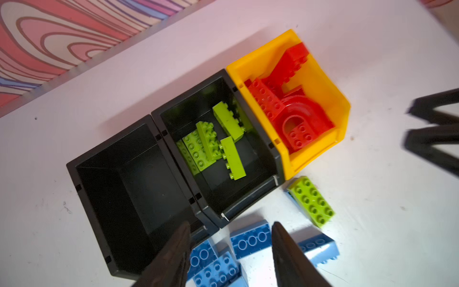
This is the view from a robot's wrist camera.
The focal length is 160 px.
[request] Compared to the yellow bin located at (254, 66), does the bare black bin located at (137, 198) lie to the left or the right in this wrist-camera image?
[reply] left
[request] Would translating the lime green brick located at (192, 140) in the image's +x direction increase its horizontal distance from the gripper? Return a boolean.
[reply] false
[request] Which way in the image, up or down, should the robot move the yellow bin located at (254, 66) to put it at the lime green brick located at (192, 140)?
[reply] down
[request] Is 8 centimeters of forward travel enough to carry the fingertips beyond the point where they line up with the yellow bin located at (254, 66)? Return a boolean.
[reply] false
